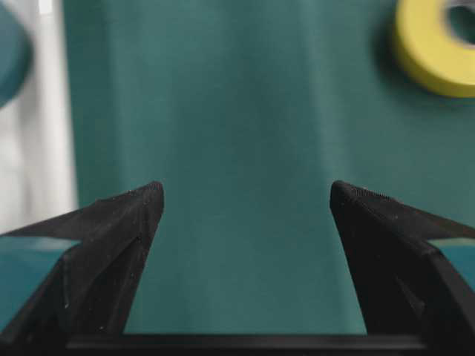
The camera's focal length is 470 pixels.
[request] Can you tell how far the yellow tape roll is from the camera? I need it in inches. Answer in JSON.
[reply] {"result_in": 9.3}
